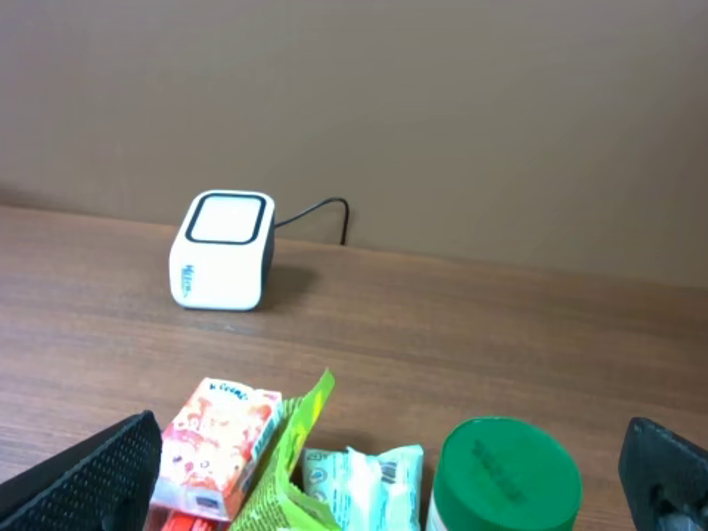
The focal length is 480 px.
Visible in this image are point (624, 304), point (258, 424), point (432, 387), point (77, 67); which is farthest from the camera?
point (77, 67)

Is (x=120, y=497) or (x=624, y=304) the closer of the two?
(x=120, y=497)

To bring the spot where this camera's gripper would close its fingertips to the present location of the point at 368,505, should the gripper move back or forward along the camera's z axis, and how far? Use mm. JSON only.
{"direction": "forward", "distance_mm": 164}

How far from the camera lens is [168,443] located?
0.24 metres

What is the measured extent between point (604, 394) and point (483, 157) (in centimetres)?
30.1

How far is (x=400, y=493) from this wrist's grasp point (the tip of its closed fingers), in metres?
0.20

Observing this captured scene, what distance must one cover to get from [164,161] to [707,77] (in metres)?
0.65

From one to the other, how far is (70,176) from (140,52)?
215 mm

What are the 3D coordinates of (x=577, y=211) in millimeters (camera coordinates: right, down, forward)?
(275, -66, 567)

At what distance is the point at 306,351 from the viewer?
42.9 centimetres

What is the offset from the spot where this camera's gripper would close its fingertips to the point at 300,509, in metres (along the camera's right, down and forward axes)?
(-0.031, 0.076, 0.123)

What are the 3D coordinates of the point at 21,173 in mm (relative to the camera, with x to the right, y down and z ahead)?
(-466, -130, 706)

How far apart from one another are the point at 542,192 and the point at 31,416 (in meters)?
0.54

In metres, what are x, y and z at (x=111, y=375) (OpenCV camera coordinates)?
(-0.192, 0.088, 0.395)

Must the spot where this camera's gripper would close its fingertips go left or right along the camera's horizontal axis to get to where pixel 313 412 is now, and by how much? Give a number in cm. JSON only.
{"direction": "left", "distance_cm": 3.1}

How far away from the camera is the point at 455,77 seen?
0.53 meters

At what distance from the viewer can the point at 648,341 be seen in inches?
18.12

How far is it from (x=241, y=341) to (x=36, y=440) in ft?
0.53

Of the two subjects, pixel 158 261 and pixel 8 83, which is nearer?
pixel 158 261

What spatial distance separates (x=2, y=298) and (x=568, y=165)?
0.62 m

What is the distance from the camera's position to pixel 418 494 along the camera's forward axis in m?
0.28

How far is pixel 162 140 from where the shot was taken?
2.093ft

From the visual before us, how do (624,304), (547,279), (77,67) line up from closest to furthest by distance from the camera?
(624,304) < (547,279) < (77,67)

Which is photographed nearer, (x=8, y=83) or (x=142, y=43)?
(x=142, y=43)

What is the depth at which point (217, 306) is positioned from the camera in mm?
484

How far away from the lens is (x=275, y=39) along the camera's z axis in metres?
0.55

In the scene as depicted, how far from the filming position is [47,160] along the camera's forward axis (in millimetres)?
687
